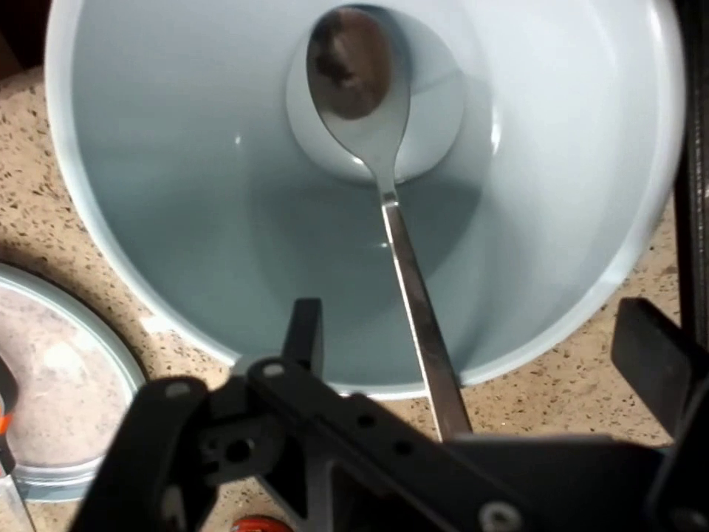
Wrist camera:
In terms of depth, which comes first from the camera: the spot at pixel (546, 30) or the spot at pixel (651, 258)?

It's the spot at pixel (546, 30).

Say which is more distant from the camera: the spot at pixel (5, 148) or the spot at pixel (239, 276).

I think the spot at pixel (5, 148).

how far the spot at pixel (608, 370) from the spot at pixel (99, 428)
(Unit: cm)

roughly 31.1 centimetres

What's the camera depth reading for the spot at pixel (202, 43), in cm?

The depth is 19.3 centimetres.

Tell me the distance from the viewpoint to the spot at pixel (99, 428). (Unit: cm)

Roughly 35.2 centimetres from the viewpoint.

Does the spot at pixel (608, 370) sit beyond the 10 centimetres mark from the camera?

yes

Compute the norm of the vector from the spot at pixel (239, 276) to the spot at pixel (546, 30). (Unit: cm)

Just about 14.3 centimetres.

